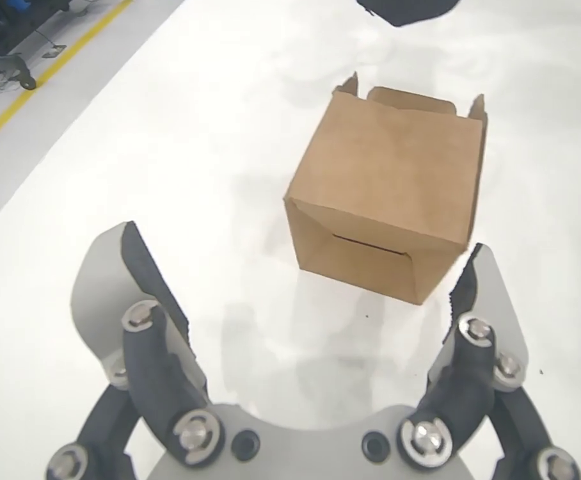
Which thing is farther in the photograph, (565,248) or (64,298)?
(64,298)

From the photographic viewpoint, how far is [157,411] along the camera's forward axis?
6.5cm

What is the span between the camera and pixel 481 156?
13.9 centimetres

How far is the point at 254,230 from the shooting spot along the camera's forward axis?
0.22m

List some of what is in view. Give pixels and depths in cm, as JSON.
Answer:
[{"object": "carton", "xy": [386, 194], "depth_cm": 13.0}]

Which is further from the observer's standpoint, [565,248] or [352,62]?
[352,62]

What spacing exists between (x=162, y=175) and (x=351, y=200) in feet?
0.63

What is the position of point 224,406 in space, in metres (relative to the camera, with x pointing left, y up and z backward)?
(0.014, -0.035, -0.066)

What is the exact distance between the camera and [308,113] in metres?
0.28

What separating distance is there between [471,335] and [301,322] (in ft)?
0.39

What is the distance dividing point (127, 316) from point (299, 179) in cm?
8.8

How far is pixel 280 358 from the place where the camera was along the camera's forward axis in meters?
0.18

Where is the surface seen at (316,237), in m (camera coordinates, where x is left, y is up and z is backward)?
(-0.014, 0.002, -0.160)

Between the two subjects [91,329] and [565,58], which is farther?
[565,58]

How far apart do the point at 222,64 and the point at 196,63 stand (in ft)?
0.10

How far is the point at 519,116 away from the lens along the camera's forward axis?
0.25 metres

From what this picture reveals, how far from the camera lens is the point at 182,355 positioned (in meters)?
0.08

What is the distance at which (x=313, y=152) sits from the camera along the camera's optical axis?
0.15m
